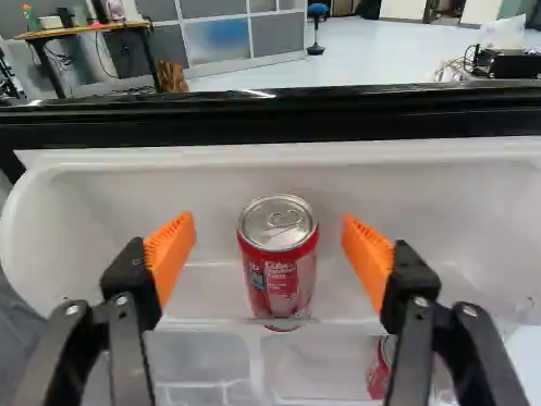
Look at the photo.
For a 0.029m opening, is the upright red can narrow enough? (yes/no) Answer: No.
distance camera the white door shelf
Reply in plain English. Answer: Close to 0.200m.
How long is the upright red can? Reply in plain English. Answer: Estimated 0.093m.
